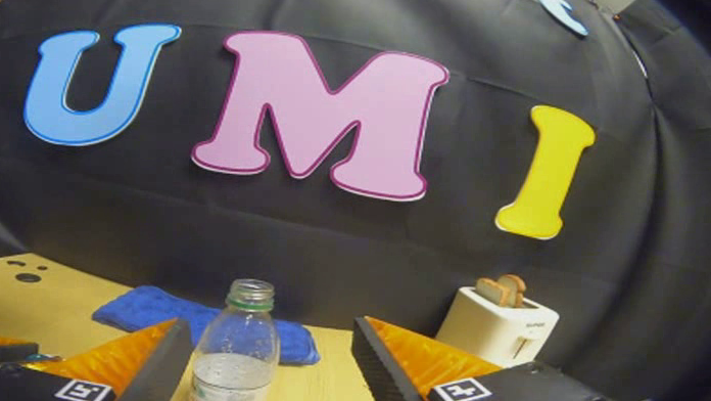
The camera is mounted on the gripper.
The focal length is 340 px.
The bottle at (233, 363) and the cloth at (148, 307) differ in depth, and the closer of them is the bottle.
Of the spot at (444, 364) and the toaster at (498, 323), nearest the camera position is the spot at (444, 364).
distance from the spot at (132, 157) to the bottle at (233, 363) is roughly 51.0 centimeters
